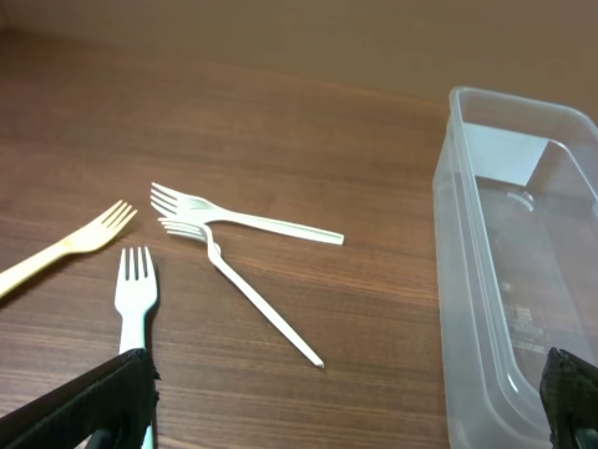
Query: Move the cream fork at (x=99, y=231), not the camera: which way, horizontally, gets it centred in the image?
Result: right
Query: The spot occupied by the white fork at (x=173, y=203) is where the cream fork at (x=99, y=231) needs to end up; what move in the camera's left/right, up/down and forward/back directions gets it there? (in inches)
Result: 1.6 in to the right, 0.9 in up, 1.5 in forward
